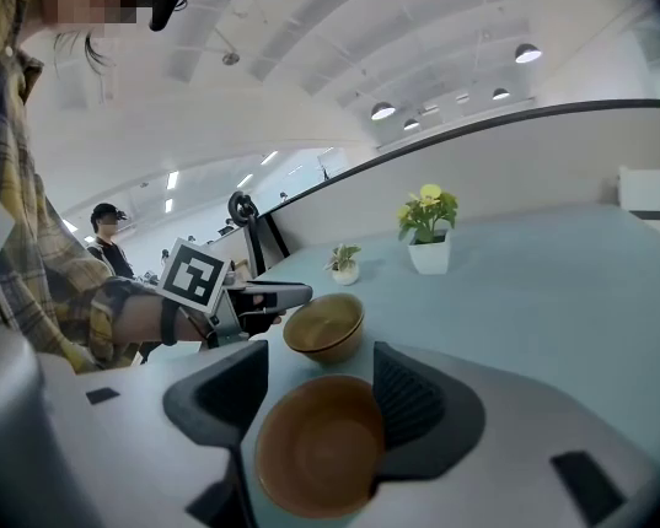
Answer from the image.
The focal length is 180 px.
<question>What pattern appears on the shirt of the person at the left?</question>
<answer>The shirt has a plaid pattern that includes yellow and dark tones.</answer>
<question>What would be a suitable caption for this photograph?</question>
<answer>Grippers work near bowls and small potted plants on a pale blue table.</answer>
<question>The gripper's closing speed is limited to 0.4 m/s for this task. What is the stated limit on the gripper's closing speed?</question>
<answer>0.4 m/s</answer>
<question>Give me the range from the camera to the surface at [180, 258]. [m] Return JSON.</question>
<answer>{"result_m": 0.16}</answer>
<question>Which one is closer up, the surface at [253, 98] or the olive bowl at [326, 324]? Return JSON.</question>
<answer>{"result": "olive bowl at [326, 324]"}</answer>
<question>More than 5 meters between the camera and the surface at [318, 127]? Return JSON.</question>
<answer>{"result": false}</answer>
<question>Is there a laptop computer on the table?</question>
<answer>No, there is not.</answer>
